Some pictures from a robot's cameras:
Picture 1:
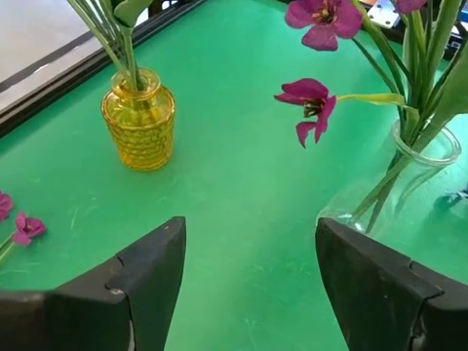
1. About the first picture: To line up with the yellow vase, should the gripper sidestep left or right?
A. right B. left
B
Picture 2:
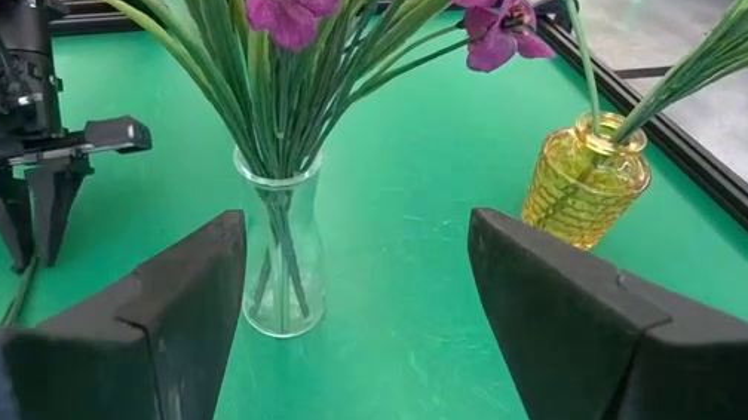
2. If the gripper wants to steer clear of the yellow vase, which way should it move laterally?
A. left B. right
A
